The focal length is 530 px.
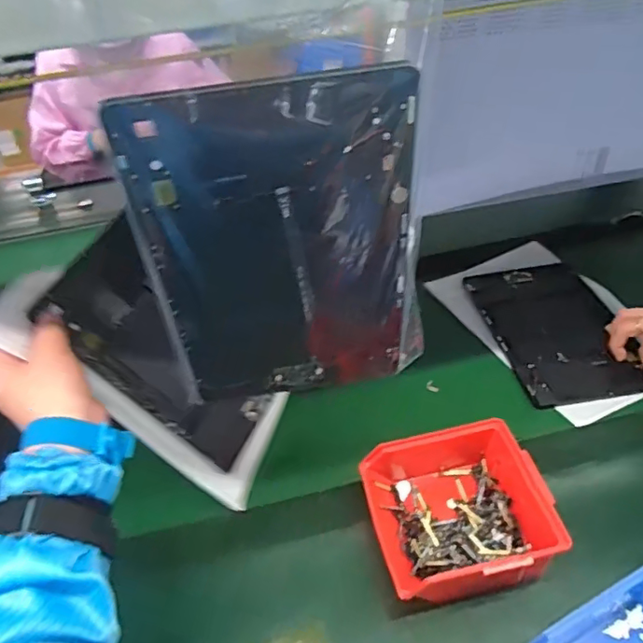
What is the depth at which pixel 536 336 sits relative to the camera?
2.222 ft

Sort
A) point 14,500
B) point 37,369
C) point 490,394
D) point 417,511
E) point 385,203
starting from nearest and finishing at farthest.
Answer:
point 385,203 → point 14,500 → point 37,369 → point 417,511 → point 490,394

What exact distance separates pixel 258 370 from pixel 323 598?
7.91 inches

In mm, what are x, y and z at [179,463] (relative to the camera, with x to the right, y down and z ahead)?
(-130, 129, 489)

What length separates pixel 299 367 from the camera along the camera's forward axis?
16.02 inches

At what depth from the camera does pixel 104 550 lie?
36.0cm

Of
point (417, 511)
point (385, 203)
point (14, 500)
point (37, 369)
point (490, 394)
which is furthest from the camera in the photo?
point (490, 394)

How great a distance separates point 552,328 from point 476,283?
4.54 inches

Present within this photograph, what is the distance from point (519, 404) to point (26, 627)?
489 millimetres

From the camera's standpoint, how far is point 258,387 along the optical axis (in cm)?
41.4

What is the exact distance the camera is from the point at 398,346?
0.401m

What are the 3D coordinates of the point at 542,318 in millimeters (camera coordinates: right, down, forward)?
(286, -4, 699)

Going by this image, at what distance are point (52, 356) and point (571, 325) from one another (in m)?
0.595

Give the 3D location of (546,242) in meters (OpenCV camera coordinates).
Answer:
(0.336, -0.119, 0.806)

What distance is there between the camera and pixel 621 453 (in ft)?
1.778

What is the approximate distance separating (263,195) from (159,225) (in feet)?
0.204

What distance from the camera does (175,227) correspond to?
0.304 metres

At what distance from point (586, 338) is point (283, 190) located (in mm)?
519

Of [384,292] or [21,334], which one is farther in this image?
[21,334]

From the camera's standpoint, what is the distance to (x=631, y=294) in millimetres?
721

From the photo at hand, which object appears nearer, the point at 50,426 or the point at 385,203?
the point at 385,203

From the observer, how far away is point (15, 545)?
302mm

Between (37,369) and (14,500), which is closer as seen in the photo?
(14,500)
